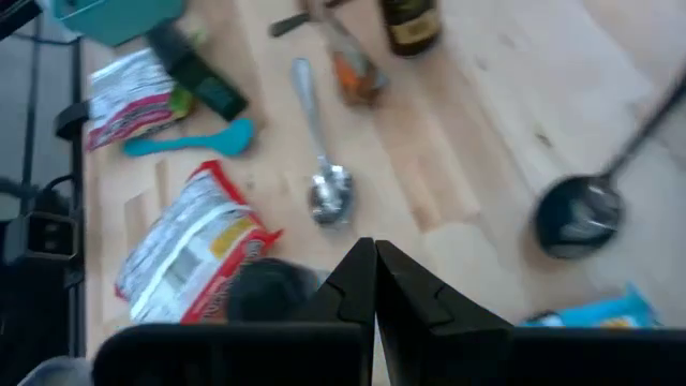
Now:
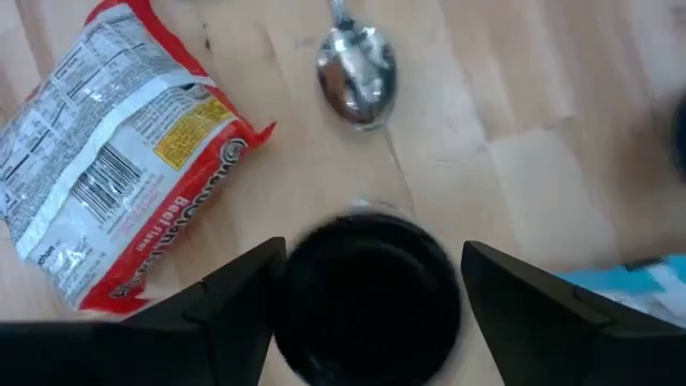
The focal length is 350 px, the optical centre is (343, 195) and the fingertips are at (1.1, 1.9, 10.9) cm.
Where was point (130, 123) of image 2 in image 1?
[198, 234]
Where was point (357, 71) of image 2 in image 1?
[327, 194]
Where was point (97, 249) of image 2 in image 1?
[172, 310]
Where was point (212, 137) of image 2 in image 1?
[241, 239]
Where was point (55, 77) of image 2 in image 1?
[166, 212]
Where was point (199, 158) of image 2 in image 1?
[233, 252]
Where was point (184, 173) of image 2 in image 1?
[224, 261]
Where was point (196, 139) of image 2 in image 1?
[232, 241]
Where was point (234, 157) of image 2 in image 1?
[255, 250]
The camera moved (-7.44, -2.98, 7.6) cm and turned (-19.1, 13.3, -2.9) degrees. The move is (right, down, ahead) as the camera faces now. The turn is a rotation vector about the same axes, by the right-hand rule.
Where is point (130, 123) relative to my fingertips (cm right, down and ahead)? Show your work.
In image 1: (198, 234)
Lens distortion: small
With the camera's turn undone = (198, 234) rotated by (19.1, -13.3, 2.9) degrees = (86, 101)
Disparity in x = 86 − 130 = -44 px
Pixels from centre = 86 − 343 = -257 px
Depth = (focal length × move right − pixels from centre × move ahead) ÷ disparity = (350 × (-7.44) − (-257) × 7.6) ÷ (-44) = (-2604 − (-1953.2)) ÷ (-44) = -650.8 ÷ (-44) = 14.8 cm
Right of the camera = (x − centre x) × depth ÷ focal length = (130 − 343) × 14.8 ÷ 350 = -9.0 cm
Down from the camera = (y − centre y) × depth ÷ focal length = (123 − 195) × 14.8 ÷ 350 = -3.0 cm
Offset = (right, down, depth) − fingertips = (-9.0, -3.0, 14.8) − (1.1, 1.9, 10.9) = (-10.1, -4.9, 3.9) cm
Between the fingers? no
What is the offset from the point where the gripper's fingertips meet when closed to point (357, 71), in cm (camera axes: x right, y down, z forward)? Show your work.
In image 1: (327, 194)
Lens distortion: small
With the camera's turn undone = (327, 194) rotated by (19.1, -13.3, 2.9) degrees = (242, 66)
Disparity in x = 242 − 357 = -115 px
Pixels from centre = 242 − 343 = -101 px
Depth = (focal length × move right − pixels from centre × move ahead) ÷ disparity = (350 × (-7.44) − (-101) × 7.6) ÷ (-115) = (-2604 − (-767.6)) ÷ (-115) = -1836.4 ÷ (-115) = 16.0 cm
Right of the camera = (x − centre x) × depth ÷ focal length = (357 − 343) × 16.0 ÷ 350 = 0.6 cm
Down from the camera = (y − centre y) × depth ÷ focal length = (71 − 195) × 16.0 ÷ 350 = -5.7 cm
Offset = (right, down, depth) − fingertips = (0.6, -5.7, 16.0) − (1.1, 1.9, 10.9) = (-0.5, -7.6, 5.1) cm
Between the fingers? no
